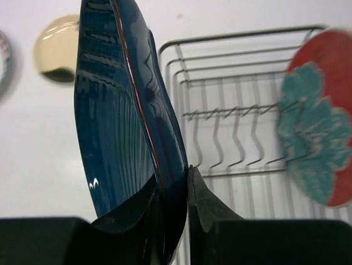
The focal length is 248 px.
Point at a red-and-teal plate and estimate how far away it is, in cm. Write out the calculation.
Location: (336, 120)
Opposite edges: (331, 29), (331, 206)
Span in pixels = 206 − 29 = 177 px
Actual span ≈ 20.3 cm
Distance from the camera = focal length × actual span ÷ span in pixels = 248 × 20.3 ÷ 177 = 28.4 cm
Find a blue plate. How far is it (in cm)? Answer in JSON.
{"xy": [113, 114], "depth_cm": 17.7}
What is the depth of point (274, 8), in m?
0.476
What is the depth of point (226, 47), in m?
0.469
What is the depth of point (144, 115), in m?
0.104
